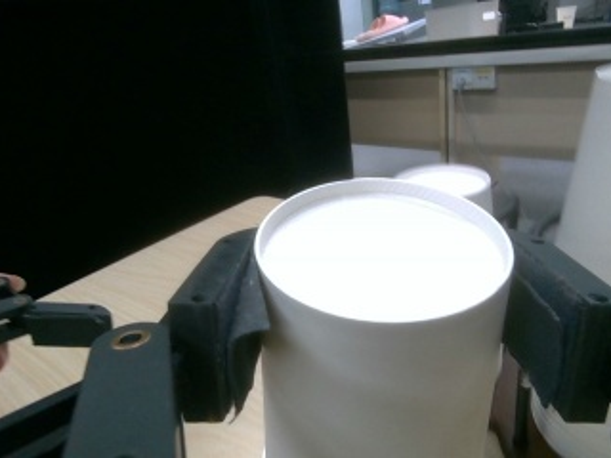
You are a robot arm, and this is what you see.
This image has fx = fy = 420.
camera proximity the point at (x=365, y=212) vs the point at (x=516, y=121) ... point at (x=365, y=212)
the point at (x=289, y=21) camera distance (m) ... 1.34
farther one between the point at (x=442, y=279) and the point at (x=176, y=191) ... point at (x=176, y=191)
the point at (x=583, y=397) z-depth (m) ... 0.07
